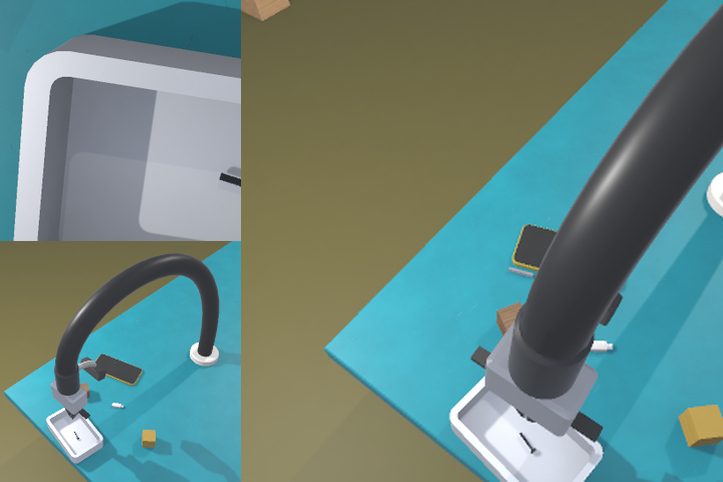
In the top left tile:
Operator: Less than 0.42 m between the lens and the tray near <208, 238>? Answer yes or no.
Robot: Yes
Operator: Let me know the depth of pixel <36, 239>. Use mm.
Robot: 177 mm
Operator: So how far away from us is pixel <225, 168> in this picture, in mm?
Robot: 190 mm
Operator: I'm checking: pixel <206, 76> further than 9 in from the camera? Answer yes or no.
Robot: No
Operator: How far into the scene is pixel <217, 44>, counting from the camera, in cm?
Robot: 17.9 cm
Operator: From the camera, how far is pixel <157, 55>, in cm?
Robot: 16.6 cm
